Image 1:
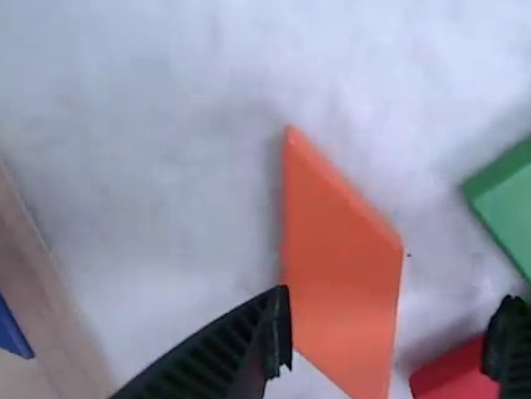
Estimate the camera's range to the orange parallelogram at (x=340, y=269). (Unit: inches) 4.4
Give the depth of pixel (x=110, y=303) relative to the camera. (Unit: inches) 5.2
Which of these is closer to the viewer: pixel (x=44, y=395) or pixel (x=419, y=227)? pixel (x=419, y=227)
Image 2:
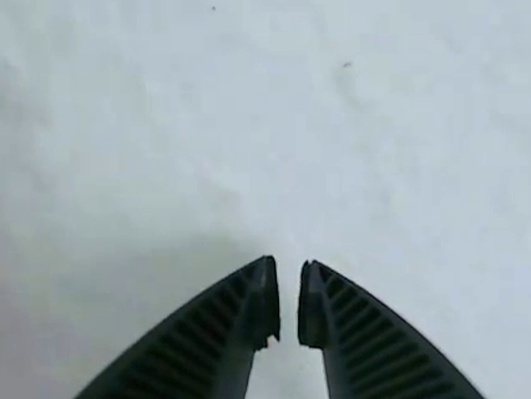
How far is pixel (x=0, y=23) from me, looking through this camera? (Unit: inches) 5.2
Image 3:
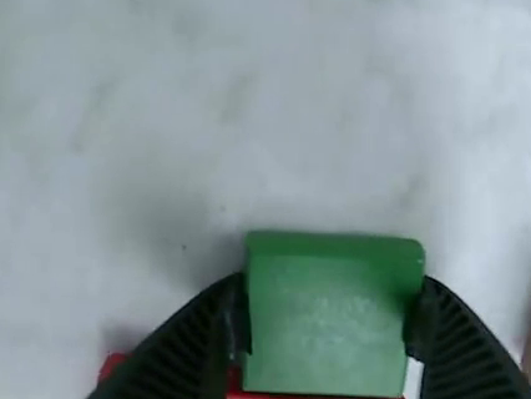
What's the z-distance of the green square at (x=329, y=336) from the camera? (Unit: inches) 4.4
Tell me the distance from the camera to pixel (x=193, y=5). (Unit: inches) 3.8
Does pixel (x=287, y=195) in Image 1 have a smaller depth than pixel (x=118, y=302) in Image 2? yep
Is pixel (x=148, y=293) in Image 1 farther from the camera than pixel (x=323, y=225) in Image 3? yep
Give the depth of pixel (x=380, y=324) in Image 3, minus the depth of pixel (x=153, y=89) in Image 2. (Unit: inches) -0.9
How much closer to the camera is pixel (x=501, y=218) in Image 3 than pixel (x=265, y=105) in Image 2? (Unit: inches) 1.1
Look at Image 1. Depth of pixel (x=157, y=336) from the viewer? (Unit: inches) 5.3
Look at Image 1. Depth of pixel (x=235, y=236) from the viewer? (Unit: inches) 4.8
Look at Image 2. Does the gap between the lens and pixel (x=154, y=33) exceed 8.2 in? nope
